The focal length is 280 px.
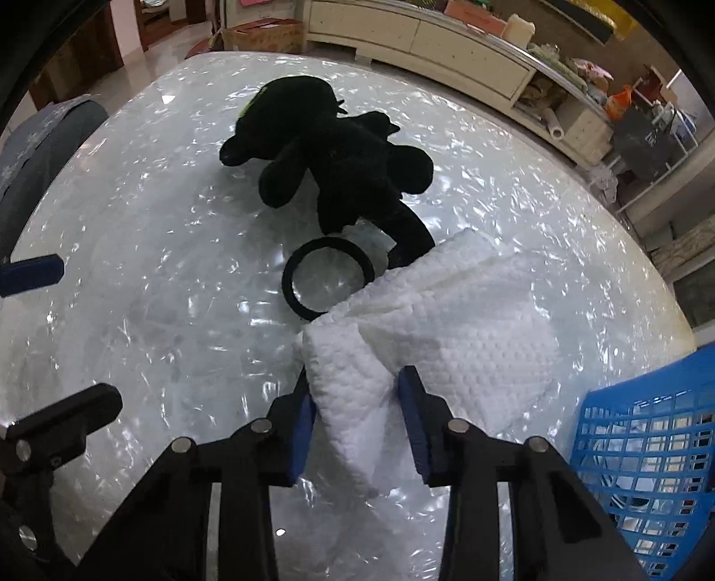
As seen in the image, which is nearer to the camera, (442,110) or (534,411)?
(534,411)

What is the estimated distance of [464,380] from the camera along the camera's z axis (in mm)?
107

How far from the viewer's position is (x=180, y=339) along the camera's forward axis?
119 millimetres

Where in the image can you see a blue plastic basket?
(648,447)

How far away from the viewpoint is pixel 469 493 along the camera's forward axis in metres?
0.050

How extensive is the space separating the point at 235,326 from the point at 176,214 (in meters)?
0.088

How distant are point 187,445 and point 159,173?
0.191 metres

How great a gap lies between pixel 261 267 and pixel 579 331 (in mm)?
229

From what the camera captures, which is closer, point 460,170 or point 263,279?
point 263,279

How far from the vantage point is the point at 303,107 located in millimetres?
118

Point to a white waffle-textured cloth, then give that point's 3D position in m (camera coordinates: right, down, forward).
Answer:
[447,322], at (0.037, 0.007, 0.110)

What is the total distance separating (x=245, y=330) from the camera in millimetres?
127

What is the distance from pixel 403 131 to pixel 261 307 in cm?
17.9

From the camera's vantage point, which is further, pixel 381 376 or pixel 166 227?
pixel 166 227

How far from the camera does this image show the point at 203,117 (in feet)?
0.553

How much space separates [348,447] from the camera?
9.0 centimetres

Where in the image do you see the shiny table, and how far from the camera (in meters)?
(157, 268), 0.127 meters

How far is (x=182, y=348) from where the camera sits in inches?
4.62

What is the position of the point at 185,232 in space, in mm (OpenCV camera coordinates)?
(-104, -43, 136)

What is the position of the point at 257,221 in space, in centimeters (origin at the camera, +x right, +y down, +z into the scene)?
(-5.9, -4.8, 14.6)
